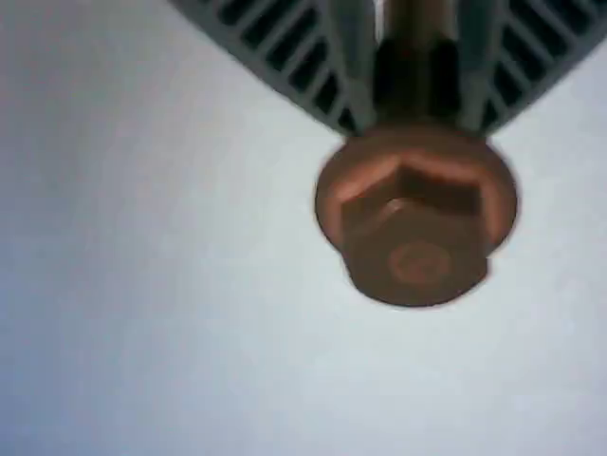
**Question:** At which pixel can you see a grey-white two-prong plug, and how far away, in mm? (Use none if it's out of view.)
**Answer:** none

